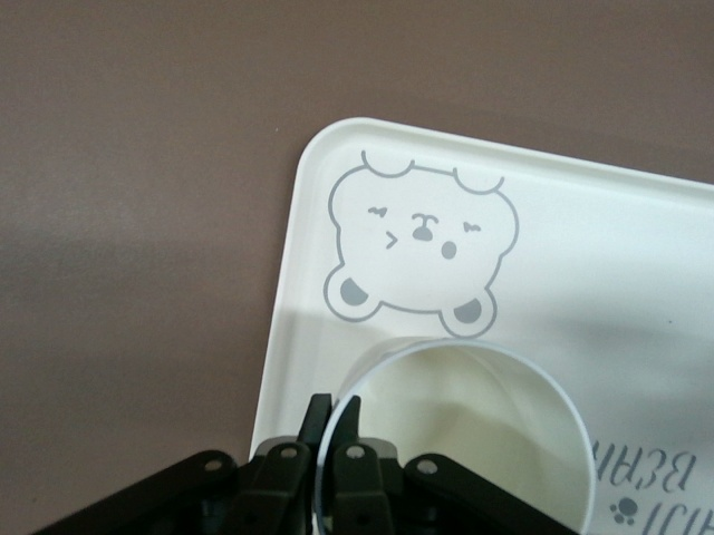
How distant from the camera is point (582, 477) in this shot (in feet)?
0.45

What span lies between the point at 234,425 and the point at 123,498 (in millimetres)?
131

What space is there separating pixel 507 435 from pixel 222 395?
141mm

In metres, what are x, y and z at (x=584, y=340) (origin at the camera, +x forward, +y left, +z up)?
(0.237, -0.123, -0.038)

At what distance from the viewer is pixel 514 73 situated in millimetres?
237

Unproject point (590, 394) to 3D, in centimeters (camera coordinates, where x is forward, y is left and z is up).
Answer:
(23.7, -12.7, -6.7)

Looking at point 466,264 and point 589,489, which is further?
point 466,264

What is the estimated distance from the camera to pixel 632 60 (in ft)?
0.79

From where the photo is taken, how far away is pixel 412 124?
0.23 metres

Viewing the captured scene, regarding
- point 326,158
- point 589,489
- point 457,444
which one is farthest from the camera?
point 326,158

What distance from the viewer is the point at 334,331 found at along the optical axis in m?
0.23

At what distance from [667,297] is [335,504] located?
235 mm

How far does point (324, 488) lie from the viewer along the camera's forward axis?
0.405ft

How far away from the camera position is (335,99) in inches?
9.06

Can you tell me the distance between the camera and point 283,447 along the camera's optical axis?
121 millimetres

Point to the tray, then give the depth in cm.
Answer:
[625,255], 23.8 cm

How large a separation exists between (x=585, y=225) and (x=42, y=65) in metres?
0.30

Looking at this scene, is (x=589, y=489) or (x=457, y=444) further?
(x=457, y=444)
